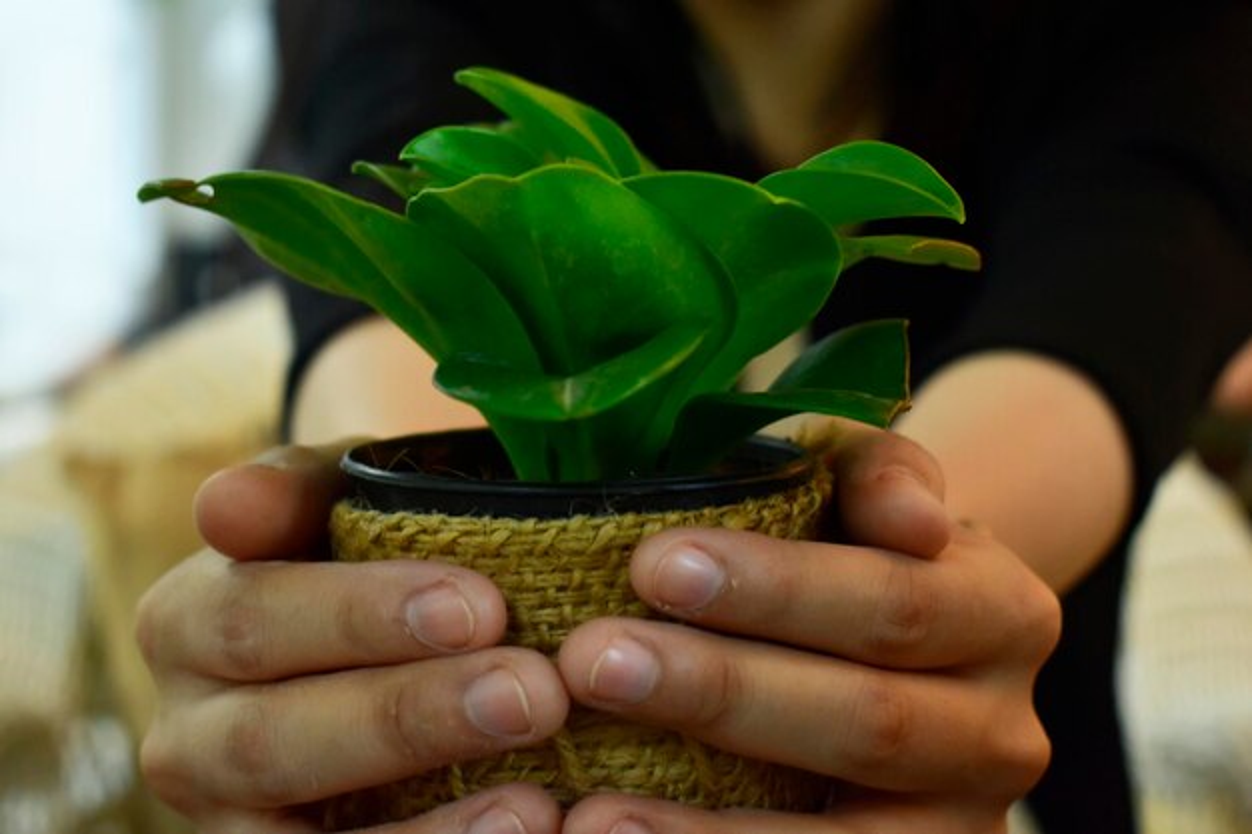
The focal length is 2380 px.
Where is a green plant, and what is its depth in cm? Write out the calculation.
Position in the image: (603, 279)
Endpoints: (141, 195), (975, 267)
Size in the image = sqrt((975 - 141)^2 + (267 - 195)^2) = 837 px
True size: about 15.0 cm
Depth = focal length * true size / size in the image = 2380 * 15.0 / 837 = 42.7 cm
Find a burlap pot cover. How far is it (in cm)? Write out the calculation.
Position in the image: (541, 623)
Endpoints: (333, 547), (825, 783)
Size in the image = sqrt((825 - 333)^2 + (783 - 547)^2) = 546 px
True size: about 9.9 cm
Depth = focal length * true size / size in the image = 2380 * 9.9 / 546 = 43.2 cm
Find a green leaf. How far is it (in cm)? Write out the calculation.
Position in the image: (361, 257)
Endpoints: (149, 185), (533, 353)
Size in the image = sqrt((533 - 149)^2 + (353 - 185)^2) = 419 px
True size: about 7.6 cm
Depth = focal length * true size / size in the image = 2380 * 7.6 / 419 = 43.2 cm
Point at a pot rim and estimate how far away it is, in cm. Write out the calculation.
Position in the image: (505, 497)
Endpoints: (345, 473), (809, 481)
Size in the image = sqrt((809 - 345)^2 + (481 - 473)^2) = 464 px
True size: about 8.4 cm
Depth = focal length * true size / size in the image = 2380 * 8.4 / 464 = 43.1 cm
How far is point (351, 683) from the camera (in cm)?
44.2
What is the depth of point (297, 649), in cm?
44.5
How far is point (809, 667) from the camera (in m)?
0.445
